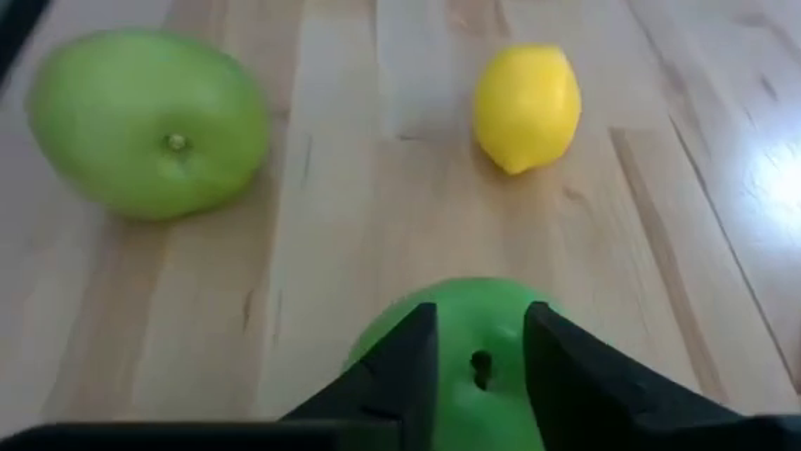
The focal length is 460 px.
The green apple near (148, 114) is located 14.4 centimetres from the end effector's fingertips.
The forward distance from the fingertips along the approach axis to the lemon near (526, 93) is 12.1 centimetres.
The lateral move that lines the hand up with the lemon near (526, 93) is 2.4 centimetres right.
In tool coordinates, the vertical delta from the gripper's pointing axis to the lemon near (526, 93) is 5.1 centimetres up.
